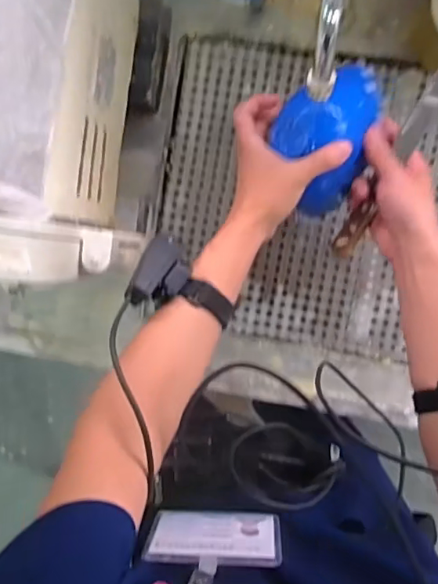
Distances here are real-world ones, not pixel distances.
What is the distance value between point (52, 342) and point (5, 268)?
0.386 m

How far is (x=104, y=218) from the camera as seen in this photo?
2.153 ft

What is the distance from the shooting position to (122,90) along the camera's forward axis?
2.127ft

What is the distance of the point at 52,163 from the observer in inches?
20.56

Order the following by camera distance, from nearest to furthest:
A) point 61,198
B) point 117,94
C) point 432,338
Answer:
point 432,338, point 61,198, point 117,94

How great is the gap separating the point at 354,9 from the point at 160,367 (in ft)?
1.870

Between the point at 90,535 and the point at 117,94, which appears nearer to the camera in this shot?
the point at 90,535

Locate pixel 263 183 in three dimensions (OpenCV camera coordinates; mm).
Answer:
(44, -107, 545)

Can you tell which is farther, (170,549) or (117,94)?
(117,94)

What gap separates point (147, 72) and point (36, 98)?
252mm

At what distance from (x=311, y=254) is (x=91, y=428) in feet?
1.443

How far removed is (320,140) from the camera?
0.539m

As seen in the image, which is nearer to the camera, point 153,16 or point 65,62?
point 65,62

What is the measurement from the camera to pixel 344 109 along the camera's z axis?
0.555 metres

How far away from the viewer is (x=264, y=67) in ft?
2.479

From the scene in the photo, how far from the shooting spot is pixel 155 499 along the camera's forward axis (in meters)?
0.623

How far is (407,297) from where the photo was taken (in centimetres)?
52.0

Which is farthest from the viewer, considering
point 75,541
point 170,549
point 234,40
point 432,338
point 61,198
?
point 234,40

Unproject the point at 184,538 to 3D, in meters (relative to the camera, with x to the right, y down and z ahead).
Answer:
(-0.027, 0.194, 0.421)

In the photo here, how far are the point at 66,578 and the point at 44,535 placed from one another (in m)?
0.035

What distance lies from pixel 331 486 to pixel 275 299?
316mm

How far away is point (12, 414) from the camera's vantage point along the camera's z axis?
161.5cm

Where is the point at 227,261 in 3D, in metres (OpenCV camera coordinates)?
(0.008, -0.030, 0.525)
